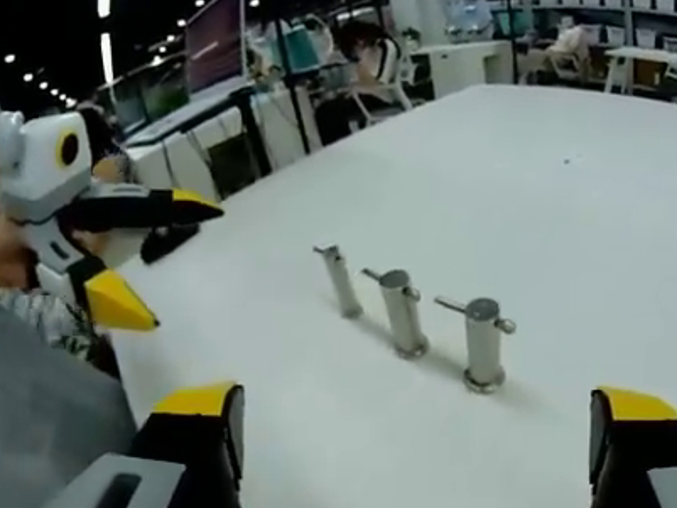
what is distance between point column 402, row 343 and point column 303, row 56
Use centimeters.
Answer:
About 191.1 centimetres.
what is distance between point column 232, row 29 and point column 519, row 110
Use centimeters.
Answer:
About 66.8 centimetres.
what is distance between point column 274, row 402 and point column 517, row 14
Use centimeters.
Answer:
About 445.1 centimetres.
